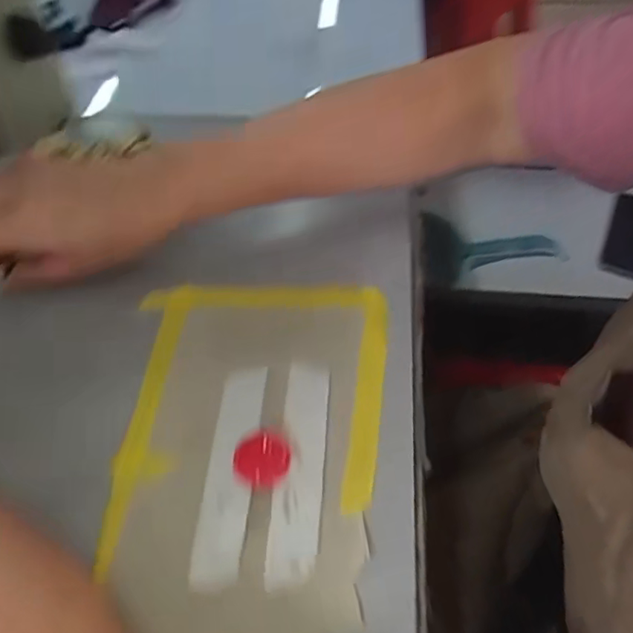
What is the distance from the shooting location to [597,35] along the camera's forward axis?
299 mm

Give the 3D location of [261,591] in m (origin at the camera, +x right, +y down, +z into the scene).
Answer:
(-0.025, 0.123, 0.255)

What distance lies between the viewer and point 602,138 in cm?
30.0

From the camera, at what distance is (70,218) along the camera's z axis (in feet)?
1.044

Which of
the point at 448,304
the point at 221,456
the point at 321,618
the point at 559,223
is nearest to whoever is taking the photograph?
the point at 321,618

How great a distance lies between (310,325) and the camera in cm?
34.7

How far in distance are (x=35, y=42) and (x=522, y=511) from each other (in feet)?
1.687

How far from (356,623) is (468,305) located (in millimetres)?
408

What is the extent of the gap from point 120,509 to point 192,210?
17.0 centimetres

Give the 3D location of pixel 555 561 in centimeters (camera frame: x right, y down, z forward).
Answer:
(15.4, 15.8, 36.8)

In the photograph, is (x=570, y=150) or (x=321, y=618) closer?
(x=321, y=618)

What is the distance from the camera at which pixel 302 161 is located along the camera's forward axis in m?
0.344

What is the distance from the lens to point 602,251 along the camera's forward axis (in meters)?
0.770

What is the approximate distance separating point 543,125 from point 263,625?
28.9 centimetres

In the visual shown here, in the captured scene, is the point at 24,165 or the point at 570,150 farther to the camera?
the point at 24,165

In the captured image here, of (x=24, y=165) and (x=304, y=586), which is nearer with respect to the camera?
(x=304, y=586)

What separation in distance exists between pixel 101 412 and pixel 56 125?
0.268 meters

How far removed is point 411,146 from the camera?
1.108 feet

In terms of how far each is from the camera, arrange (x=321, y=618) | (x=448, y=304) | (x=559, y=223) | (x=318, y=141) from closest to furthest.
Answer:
(x=321, y=618), (x=318, y=141), (x=448, y=304), (x=559, y=223)

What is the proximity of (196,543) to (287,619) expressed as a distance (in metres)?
0.054

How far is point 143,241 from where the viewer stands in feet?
1.139

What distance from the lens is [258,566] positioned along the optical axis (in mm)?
262

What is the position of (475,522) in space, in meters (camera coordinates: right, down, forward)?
(0.118, 0.154, 0.427)
